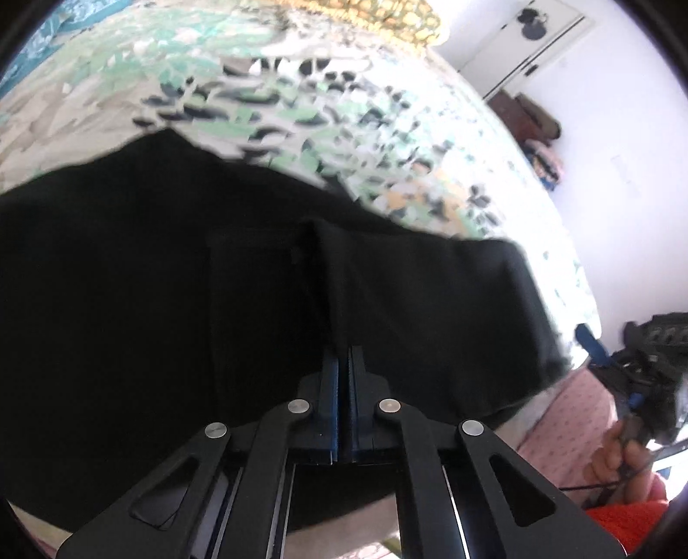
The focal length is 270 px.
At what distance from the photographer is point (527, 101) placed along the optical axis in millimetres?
1364

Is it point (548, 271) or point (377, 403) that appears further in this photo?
point (548, 271)

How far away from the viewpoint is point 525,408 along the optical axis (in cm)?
22.9

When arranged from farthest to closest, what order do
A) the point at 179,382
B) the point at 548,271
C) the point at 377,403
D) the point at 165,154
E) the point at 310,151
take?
the point at 548,271
the point at 310,151
the point at 165,154
the point at 179,382
the point at 377,403

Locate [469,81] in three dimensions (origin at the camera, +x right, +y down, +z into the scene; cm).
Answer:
(143.8, -226.6, 215.1)

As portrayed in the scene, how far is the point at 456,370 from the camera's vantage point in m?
0.17

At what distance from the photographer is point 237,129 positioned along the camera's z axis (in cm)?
21.0

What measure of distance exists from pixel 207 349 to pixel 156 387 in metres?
0.04

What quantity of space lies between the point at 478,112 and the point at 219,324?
3.177 feet

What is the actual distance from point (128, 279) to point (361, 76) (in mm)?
475

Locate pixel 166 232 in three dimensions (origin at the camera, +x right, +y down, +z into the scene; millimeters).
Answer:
(-102, -28, 127)

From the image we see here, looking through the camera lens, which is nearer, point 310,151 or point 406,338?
point 406,338

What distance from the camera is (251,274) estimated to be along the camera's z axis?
14.2 centimetres

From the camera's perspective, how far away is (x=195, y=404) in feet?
0.35

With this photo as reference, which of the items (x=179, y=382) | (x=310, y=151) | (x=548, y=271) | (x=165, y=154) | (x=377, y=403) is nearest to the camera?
(x=377, y=403)

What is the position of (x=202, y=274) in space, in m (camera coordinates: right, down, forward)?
(-0.077, -0.003, 0.131)

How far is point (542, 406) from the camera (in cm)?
25.7

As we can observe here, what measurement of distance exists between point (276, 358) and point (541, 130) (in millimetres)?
2265

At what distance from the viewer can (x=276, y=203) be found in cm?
16.4

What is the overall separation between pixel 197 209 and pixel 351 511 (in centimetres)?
20.8

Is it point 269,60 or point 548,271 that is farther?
point 548,271

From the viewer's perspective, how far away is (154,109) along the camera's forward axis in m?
0.17

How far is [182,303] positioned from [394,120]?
379mm
